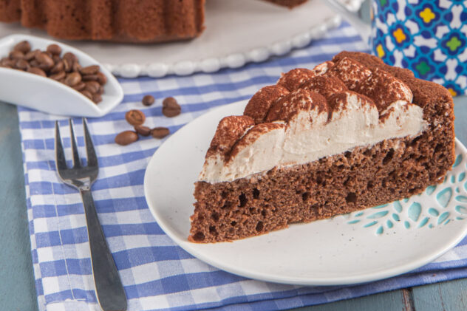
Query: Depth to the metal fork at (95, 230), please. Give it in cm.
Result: 64.1 cm
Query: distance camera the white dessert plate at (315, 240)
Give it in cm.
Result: 63.6 cm
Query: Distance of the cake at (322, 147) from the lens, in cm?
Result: 65.1 cm
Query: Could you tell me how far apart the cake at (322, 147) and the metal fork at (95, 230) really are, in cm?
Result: 13.0 cm
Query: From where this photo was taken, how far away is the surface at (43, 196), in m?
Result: 0.675 m
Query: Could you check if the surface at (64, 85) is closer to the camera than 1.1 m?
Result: yes
